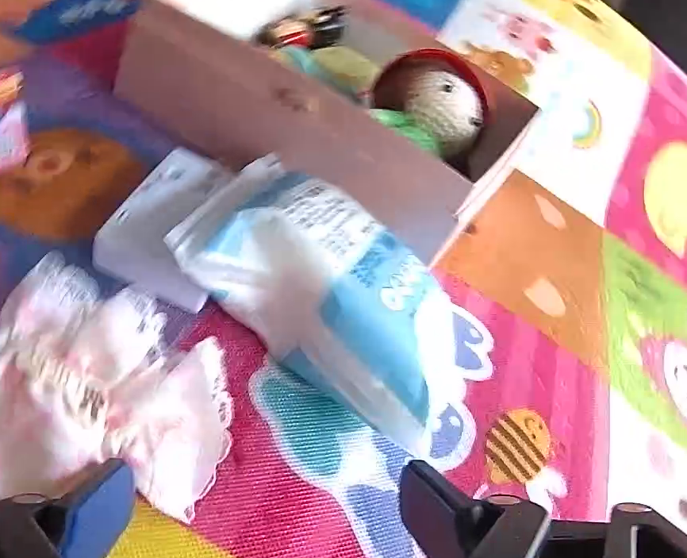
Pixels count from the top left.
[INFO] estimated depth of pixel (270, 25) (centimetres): 39.6
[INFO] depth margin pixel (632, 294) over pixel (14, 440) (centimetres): 30.1
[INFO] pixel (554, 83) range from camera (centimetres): 50.4
